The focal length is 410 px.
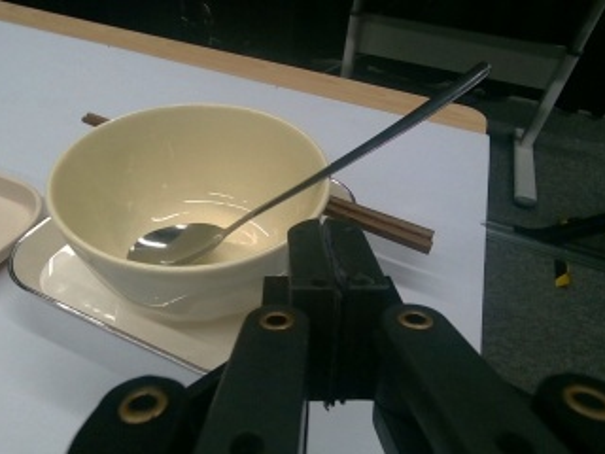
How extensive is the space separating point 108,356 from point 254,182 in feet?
0.374

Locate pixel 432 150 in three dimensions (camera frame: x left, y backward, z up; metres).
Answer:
(-0.106, -0.340, 0.063)

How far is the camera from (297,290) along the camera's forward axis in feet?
0.251

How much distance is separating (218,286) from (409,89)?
1.937 meters

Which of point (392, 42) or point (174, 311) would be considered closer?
point (174, 311)

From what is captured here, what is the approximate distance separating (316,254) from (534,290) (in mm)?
1207

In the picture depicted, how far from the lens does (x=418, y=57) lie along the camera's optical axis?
1.592m

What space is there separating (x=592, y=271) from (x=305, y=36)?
1.435 meters

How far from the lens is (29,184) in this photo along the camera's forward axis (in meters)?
0.241

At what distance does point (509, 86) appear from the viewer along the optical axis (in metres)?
1.852

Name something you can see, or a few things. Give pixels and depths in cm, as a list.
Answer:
- cream bowl (180, 201): 23.3 cm
- metal spoon (312, 180): 18.3 cm
- small square plate (65, 275): 21.3 cm

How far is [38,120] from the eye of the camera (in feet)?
1.055

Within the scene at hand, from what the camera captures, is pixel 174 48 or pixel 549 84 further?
pixel 549 84

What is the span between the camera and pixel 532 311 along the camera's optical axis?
106.3cm

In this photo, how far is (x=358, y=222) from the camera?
23.0 cm

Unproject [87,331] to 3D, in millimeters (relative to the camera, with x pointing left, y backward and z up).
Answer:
(103, -192, -50)

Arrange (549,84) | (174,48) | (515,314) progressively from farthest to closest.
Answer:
(549,84) → (515,314) → (174,48)

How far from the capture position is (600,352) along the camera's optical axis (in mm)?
991
